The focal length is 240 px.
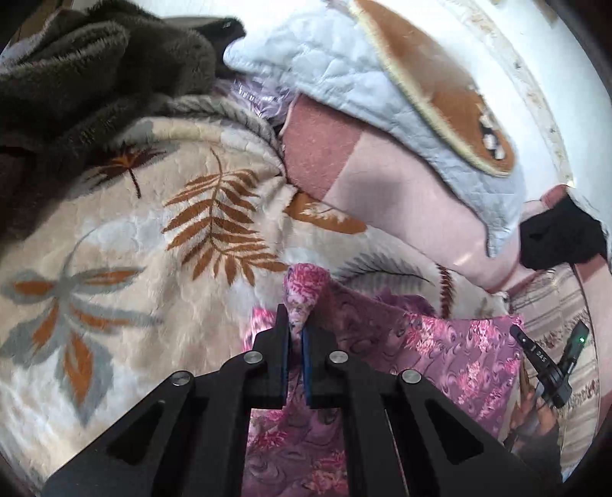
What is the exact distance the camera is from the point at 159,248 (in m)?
0.177

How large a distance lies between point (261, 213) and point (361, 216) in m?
0.195

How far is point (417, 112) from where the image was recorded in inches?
8.14

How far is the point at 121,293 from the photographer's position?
14.5 centimetres

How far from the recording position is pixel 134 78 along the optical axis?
16.8cm

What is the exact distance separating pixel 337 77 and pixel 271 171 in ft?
0.509

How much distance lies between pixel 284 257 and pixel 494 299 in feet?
2.237

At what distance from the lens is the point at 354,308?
161mm

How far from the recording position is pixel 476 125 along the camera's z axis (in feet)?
0.642

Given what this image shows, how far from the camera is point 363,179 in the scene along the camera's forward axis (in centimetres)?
34.1

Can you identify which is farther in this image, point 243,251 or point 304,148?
point 304,148

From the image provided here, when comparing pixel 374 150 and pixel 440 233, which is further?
pixel 440 233

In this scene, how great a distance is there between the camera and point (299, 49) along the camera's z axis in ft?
0.582

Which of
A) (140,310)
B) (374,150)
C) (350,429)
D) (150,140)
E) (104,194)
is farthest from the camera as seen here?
(374,150)

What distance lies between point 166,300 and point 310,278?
0.406 feet

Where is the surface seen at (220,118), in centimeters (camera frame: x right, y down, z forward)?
(-9.8, -17.5, 26.7)

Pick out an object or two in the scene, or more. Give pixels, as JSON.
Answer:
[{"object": "dark fuzzy throw", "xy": [96, 77]}]

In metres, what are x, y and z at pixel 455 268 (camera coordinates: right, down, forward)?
(0.381, 0.042, 0.464)
